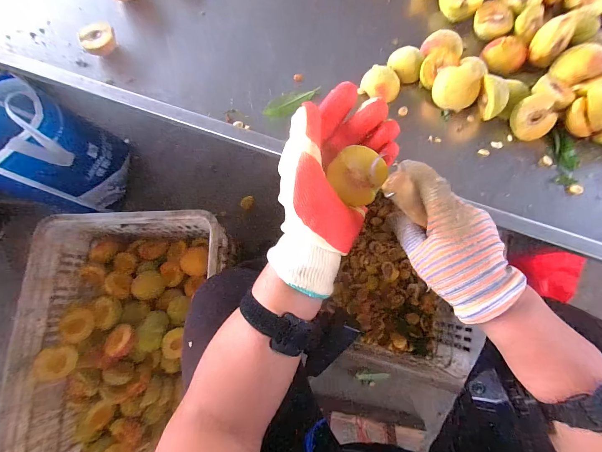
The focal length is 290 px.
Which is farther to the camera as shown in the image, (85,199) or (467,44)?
(85,199)

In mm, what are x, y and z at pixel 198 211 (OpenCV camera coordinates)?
(-204, -28, 581)

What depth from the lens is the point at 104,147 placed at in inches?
30.40

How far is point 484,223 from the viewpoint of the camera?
258 mm

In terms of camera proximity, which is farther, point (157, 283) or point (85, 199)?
point (85, 199)

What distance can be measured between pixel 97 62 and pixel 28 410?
2.135 ft

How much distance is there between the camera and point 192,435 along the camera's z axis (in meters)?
0.25

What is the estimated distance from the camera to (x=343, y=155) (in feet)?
0.94

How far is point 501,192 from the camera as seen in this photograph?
1.379ft

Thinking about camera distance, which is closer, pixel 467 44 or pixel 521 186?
pixel 521 186

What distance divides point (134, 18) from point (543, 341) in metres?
0.76

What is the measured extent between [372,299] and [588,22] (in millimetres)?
623

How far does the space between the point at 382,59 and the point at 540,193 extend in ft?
1.06

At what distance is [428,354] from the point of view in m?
0.65

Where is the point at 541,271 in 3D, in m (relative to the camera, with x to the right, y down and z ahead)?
(0.458, 0.086, 0.536)

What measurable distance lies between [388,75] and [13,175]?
0.77 m

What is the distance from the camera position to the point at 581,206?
407mm

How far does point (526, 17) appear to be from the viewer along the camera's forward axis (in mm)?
440

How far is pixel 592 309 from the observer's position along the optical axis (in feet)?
2.56

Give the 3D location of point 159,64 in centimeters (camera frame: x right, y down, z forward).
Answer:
(-24.5, -27.9, 50.3)

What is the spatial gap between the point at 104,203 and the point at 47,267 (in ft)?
0.88

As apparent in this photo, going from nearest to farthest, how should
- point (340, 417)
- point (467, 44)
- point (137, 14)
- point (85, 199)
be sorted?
point (467, 44) → point (137, 14) → point (340, 417) → point (85, 199)

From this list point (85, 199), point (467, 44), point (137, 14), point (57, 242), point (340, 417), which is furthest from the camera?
point (85, 199)
